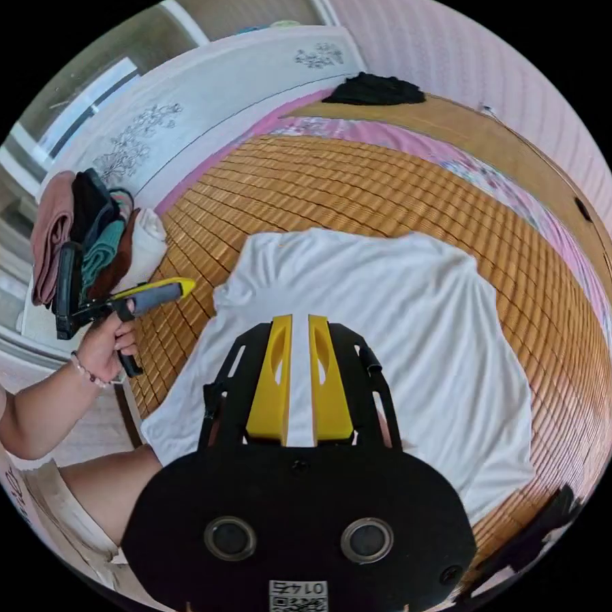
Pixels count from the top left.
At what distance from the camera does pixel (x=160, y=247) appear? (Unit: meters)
0.357 meters
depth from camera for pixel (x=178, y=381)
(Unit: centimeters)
25.1 centimeters
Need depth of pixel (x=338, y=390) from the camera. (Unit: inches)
2.7 inches
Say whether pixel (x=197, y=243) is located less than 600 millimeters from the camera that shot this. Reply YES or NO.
YES
